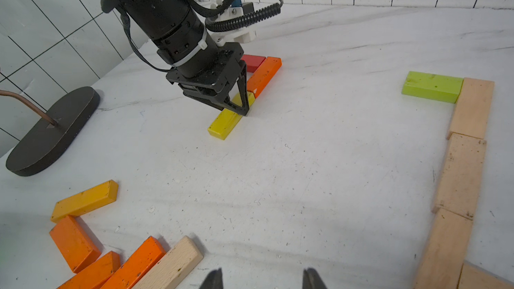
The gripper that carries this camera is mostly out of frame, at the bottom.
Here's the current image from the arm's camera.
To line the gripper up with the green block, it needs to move 21.3 centimeters right.
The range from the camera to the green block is 29.5 centimeters.
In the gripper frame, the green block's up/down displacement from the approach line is 2.0 centimeters up.
